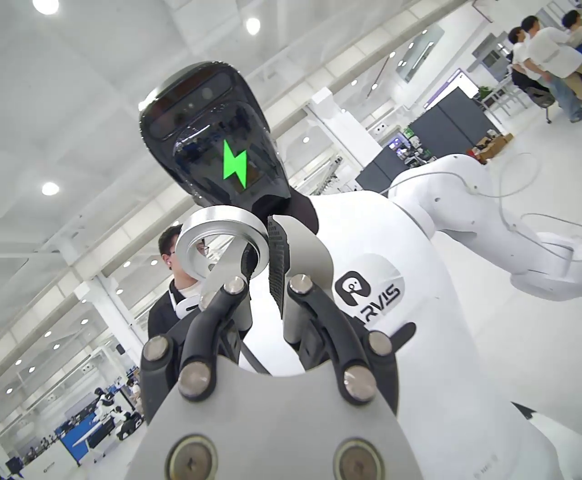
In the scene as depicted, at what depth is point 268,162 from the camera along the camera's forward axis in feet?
1.02

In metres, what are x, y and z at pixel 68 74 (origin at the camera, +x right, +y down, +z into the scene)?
(-2.808, -2.082, 2.665)

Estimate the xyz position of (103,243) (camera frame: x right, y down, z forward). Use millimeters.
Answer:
(-3855, 282, 4666)

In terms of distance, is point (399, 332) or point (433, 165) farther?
point (433, 165)

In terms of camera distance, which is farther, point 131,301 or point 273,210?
point 131,301

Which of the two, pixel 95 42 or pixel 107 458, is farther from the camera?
pixel 107 458

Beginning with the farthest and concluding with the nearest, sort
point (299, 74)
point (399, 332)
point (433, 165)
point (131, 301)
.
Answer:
1. point (131, 301)
2. point (299, 74)
3. point (433, 165)
4. point (399, 332)

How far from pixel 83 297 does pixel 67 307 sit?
1.977 ft

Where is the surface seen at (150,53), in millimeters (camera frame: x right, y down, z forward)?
(-1946, -2653, 3123)

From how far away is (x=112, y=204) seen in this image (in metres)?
4.44

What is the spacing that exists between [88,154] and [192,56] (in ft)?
7.86

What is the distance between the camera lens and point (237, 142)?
0.922 ft

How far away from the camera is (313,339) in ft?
0.26

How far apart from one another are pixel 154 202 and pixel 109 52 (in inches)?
106.12

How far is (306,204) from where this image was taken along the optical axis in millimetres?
338

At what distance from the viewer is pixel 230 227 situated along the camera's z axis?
0.11 meters

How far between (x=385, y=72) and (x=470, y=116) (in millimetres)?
4378

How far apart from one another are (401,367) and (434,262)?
119 millimetres

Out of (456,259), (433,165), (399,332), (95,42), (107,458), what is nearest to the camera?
(399,332)

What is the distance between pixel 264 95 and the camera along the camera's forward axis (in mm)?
4949

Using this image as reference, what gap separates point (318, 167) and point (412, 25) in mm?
3892

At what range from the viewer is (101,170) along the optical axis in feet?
12.83

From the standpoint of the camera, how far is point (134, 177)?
427.9cm
